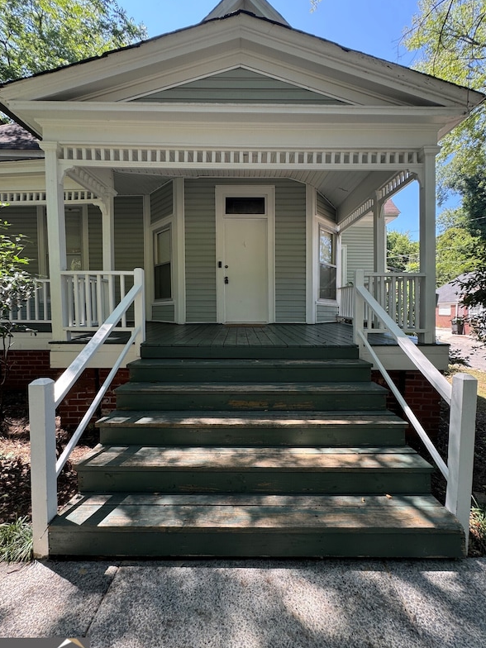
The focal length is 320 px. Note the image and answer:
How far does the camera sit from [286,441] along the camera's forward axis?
8.88ft

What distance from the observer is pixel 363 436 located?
2685 millimetres

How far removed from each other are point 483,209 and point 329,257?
1037 inches

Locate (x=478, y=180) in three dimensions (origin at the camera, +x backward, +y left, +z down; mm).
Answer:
(-24154, -18166, -11058)

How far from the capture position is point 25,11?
34.4 feet

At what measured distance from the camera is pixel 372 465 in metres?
2.37

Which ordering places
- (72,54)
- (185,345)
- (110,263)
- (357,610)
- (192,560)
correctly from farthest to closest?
(72,54), (110,263), (185,345), (192,560), (357,610)

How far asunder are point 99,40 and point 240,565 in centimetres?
1599

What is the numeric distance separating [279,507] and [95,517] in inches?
47.8

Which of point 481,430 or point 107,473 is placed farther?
point 481,430

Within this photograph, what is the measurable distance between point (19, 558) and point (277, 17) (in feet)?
27.6

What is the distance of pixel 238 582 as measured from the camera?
6.11ft

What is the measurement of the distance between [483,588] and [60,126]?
5649 mm

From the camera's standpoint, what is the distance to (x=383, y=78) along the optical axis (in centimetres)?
365

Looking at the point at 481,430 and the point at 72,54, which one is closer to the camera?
the point at 481,430

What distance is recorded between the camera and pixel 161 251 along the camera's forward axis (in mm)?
6580

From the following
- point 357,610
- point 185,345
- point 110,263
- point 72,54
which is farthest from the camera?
point 72,54

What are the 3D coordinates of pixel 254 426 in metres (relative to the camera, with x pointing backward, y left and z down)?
(-2.72, -0.10, 0.86)

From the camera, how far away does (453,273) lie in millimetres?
24881

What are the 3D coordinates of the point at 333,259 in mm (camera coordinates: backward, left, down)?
(-7071, -2018, -1452)

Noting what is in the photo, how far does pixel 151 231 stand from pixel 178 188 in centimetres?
115

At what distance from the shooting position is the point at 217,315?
20.3 feet

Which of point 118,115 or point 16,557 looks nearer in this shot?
point 16,557
